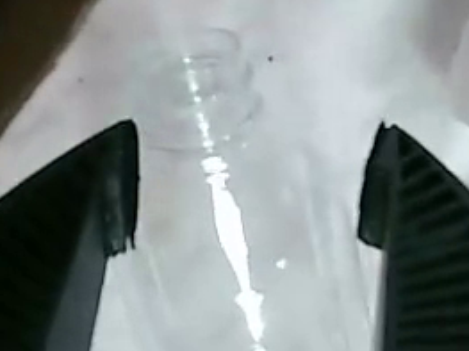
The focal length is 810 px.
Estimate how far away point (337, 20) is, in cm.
15.1
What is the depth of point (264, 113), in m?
0.16
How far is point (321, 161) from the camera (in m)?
0.16
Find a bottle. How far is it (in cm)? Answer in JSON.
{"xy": [234, 280], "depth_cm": 16.8}
